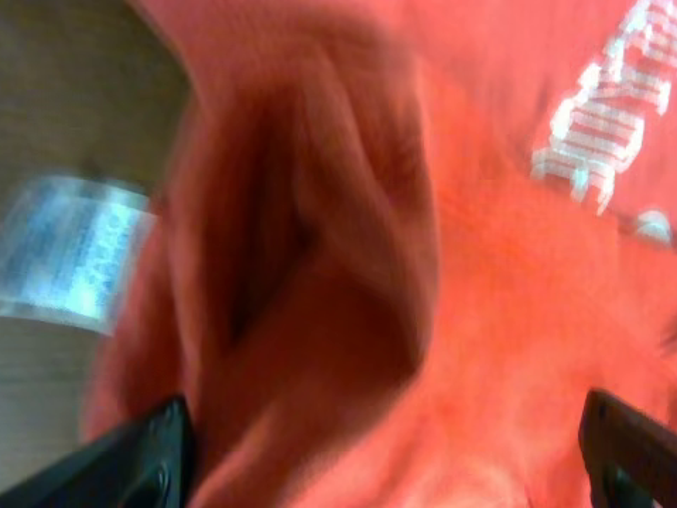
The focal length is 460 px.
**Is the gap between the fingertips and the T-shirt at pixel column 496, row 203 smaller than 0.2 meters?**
Yes.

